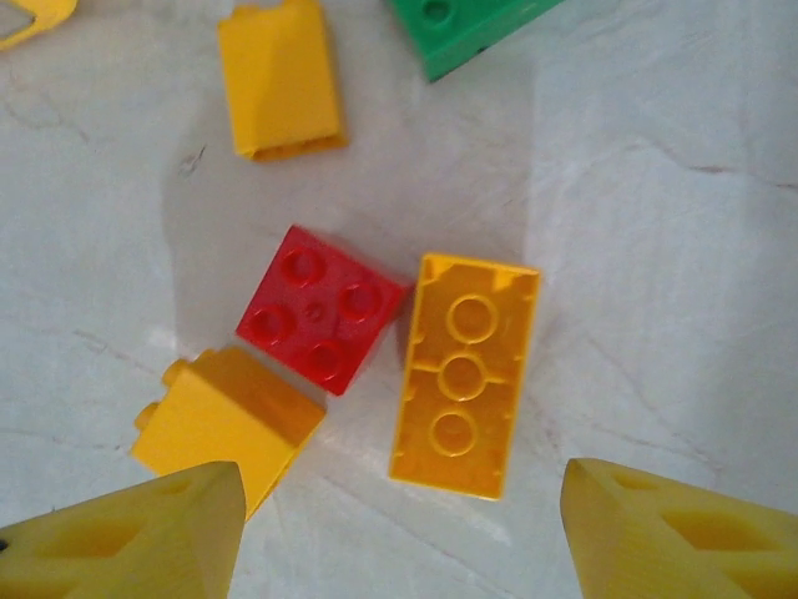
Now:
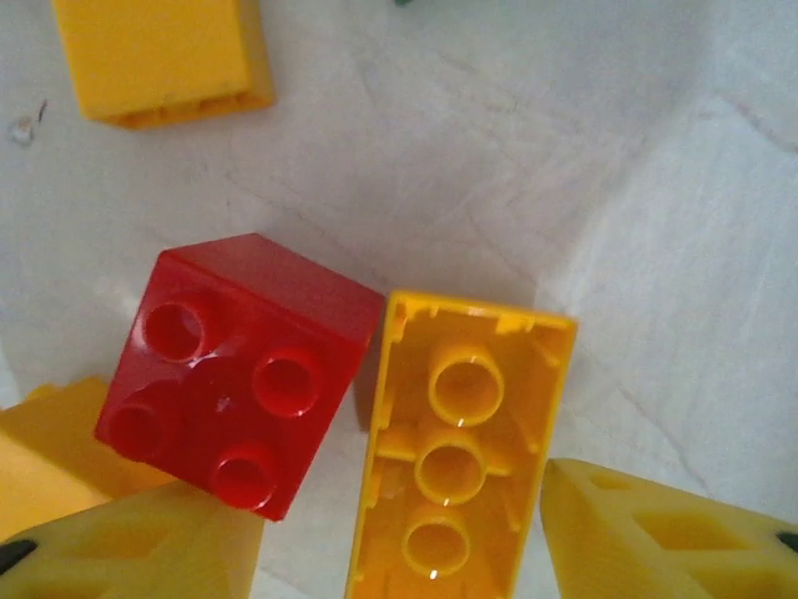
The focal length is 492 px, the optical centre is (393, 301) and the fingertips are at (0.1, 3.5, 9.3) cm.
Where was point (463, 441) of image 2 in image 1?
[469, 355]
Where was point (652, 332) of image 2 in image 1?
[607, 294]
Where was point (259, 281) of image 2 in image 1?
[342, 243]
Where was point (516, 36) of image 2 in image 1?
[506, 99]
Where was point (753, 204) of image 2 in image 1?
[671, 205]
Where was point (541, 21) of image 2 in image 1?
[522, 90]
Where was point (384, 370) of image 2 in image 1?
[415, 303]
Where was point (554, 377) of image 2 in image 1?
[528, 306]
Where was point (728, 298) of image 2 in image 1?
[660, 271]
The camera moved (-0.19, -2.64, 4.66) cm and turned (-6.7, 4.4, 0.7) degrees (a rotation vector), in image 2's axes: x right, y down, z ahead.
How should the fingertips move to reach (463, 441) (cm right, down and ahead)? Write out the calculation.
In image 1: (469, 355)
Lens distortion: small
With the camera's turn undone = (469, 355) rotated by (6.7, -4.4, -0.7) degrees = (431, 296)
Parallax in y = 296 − 441 = -145 px
Pixels from centre = 296 − 301 = -5 px
Depth = (focal length × move down − pixels from centre × move ahead) ÷ parallax = (492 × (-2.64) − (-5) × 4.66) ÷ (-145) = (-1298.88 − (-23.3)) ÷ (-145) = -1275.58 ÷ (-145) = 8.8 cm
Right of the camera = (x − centre x) × depth ÷ focal length = (463 − 393) × 8.8 ÷ 492 = 1.3 cm
Down from the camera = (y − centre y) × depth ÷ focal length = (441 − 301) × 8.8 ÷ 492 = 2.5 cm
From the fingertips = (right, down, depth) − fingertips = (1.3, 2.5, 8.8) − (0.1, 3.5, 9.3) = (1.2, -1.0, -0.5) cm
Would the fingertips close on that exact spot? maybe
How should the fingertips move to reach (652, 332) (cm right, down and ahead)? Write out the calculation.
In image 1: (607, 294)
Lens distortion: small
With the camera's turn undone = (607, 294) rotated by (6.7, -4.4, -0.7) degrees = (565, 235)
Parallax in y = 235 − 332 = -97 px
Pixels from centre = 235 − 301 = -66 px
Depth = (focal length × move down − pixels from centre × move ahead) ÷ parallax = (492 × (-2.64) − (-66) × 4.66) ÷ (-97) = (-1298.88 − (-307.56)) ÷ (-97) = -991.32 ÷ (-97) = 10.2 cm
Right of the camera = (x − centre x) × depth ÷ focal length = (652 − 393) × 10.2 ÷ 492 = 5.4 cm
Down from the camera = (y − centre y) × depth ÷ focal length = (332 − 301) × 10.2 ÷ 492 = 0.6 cm
From the fingertips = (right, down, depth) − fingertips = (5.4, 0.6, 10.2) − (0.1, 3.5, 9.3) = (5.3, -2.9, 0.9) cm
Would the fingertips close on that exact spot? no
